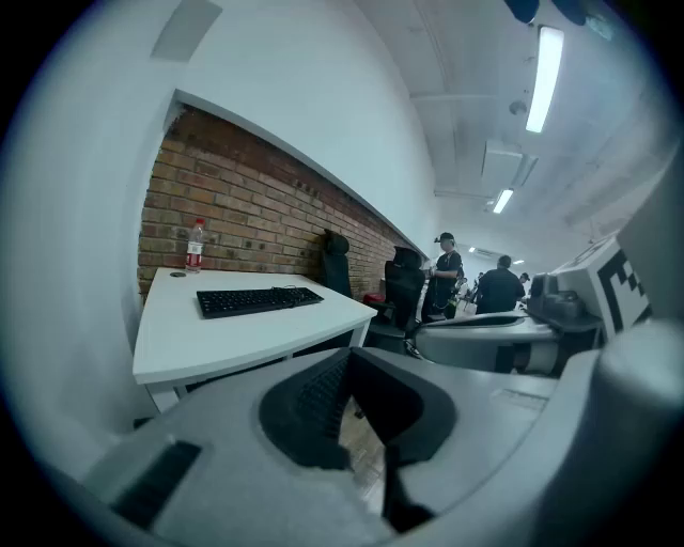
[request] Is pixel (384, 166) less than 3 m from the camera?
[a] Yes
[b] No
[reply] [a]
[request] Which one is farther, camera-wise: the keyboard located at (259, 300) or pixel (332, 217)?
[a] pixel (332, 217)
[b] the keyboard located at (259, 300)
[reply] [a]
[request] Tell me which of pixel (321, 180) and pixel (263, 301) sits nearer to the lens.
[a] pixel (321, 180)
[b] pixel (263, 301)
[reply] [b]
